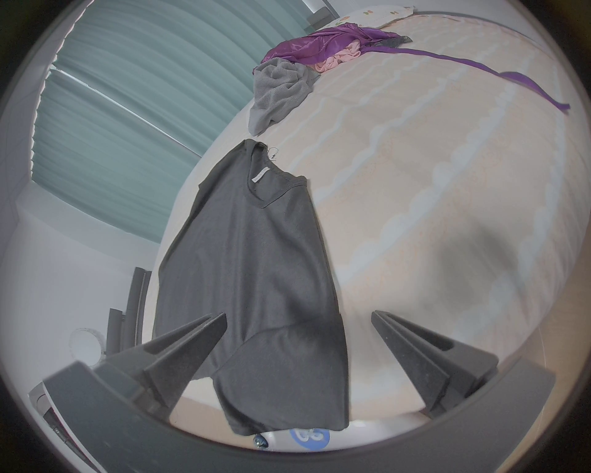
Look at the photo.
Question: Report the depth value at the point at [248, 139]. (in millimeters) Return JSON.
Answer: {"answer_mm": 326}

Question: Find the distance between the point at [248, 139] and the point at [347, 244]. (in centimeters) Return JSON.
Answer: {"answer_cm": 34}

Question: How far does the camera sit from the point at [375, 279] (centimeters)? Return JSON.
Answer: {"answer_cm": 10}

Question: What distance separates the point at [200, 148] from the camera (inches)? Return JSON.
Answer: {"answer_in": 52}

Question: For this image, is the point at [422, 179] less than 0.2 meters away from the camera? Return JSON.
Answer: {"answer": true}

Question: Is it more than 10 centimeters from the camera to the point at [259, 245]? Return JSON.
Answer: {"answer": true}

